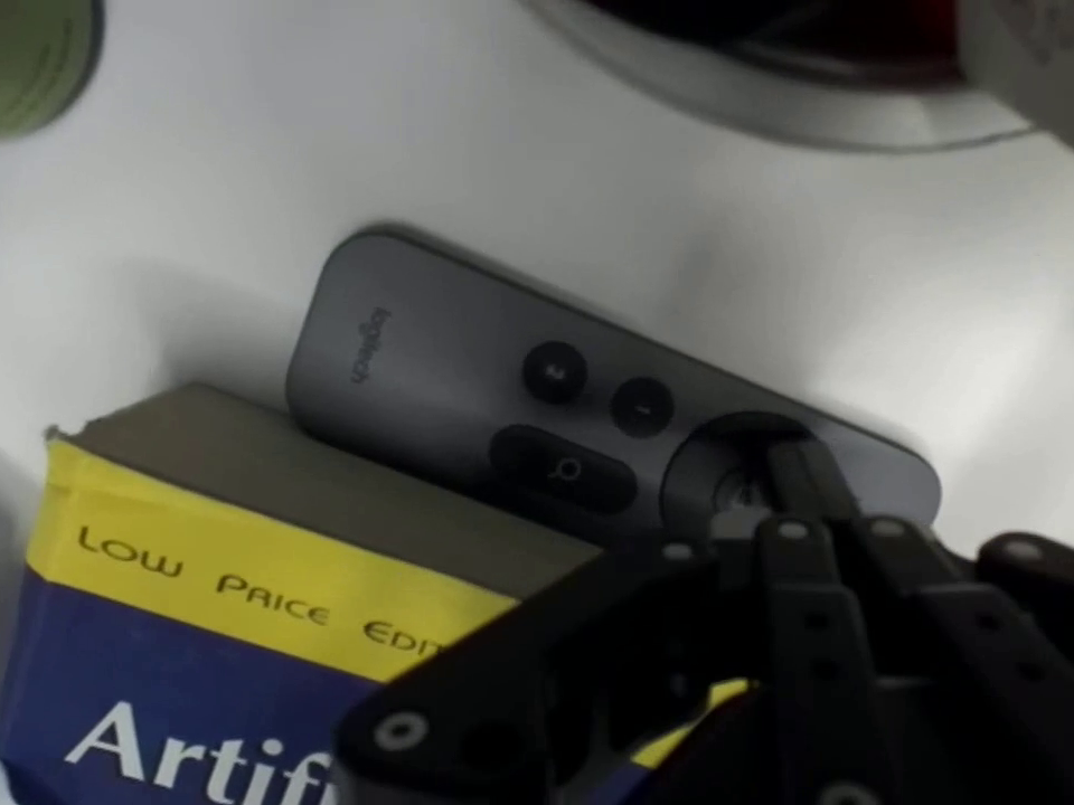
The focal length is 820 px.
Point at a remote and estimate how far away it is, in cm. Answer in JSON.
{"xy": [433, 347], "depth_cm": 16.7}
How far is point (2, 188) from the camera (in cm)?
15.9
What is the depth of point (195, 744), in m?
0.146
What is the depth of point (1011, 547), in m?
0.121
